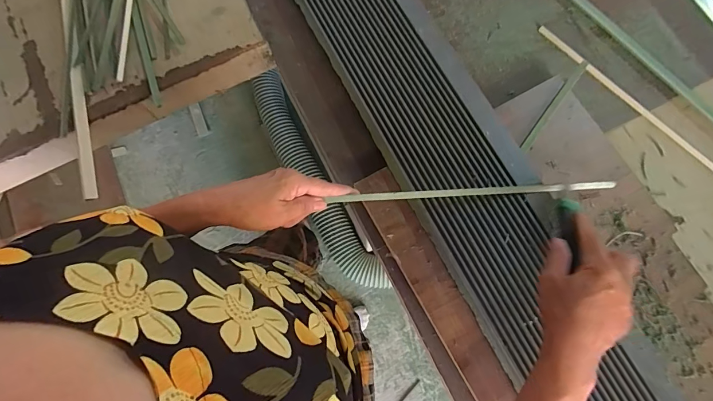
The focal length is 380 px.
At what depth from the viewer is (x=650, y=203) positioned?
1.531 ft

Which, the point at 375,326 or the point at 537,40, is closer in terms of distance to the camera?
the point at 537,40

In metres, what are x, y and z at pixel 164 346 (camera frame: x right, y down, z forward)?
(-0.109, 0.083, 0.217)

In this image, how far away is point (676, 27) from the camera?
531 millimetres

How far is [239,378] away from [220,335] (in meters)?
0.032

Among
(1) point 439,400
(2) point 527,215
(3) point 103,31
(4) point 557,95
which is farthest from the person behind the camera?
(1) point 439,400

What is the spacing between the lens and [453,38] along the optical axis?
0.552 metres

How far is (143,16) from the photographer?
0.580 metres

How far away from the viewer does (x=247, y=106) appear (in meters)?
1.391

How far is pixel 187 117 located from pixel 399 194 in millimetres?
1193

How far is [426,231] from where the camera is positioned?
0.471 meters

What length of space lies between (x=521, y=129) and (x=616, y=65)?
17.4 centimetres

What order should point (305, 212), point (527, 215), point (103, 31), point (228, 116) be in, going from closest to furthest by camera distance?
point (305, 212)
point (527, 215)
point (103, 31)
point (228, 116)

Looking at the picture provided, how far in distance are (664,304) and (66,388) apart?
1.807 ft

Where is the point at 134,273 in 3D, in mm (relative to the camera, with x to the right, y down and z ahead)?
(-143, 47, 246)

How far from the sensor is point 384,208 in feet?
1.581

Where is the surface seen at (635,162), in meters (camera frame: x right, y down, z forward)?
(0.361, -0.049, 0.495)

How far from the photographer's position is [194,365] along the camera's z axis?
21.8cm

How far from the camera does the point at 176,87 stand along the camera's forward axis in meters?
0.566

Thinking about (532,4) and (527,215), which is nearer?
(527,215)

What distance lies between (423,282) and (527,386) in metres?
0.155

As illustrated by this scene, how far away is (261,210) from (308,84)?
0.823 ft

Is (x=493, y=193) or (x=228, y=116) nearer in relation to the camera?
(x=493, y=193)
